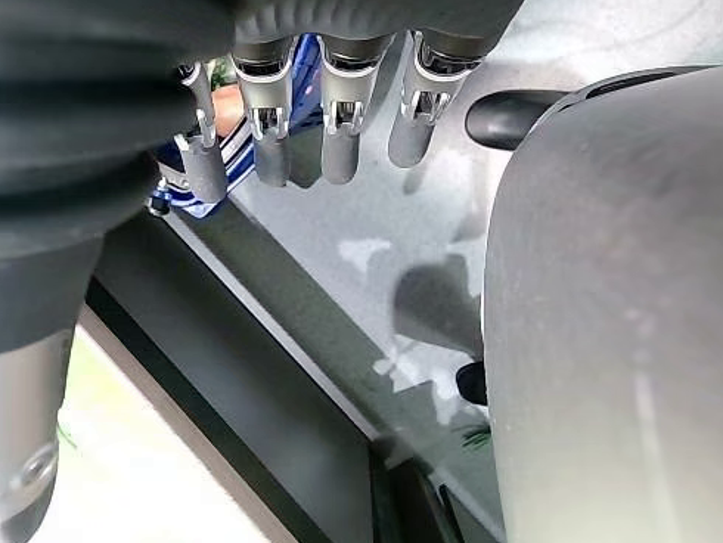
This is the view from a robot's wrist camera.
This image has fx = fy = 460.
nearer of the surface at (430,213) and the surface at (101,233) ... The surface at (101,233)
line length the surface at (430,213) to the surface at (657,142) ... 61.5 centimetres
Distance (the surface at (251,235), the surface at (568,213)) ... 73.0 centimetres
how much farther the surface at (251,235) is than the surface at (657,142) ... 69.2 centimetres
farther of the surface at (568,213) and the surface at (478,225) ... The surface at (478,225)
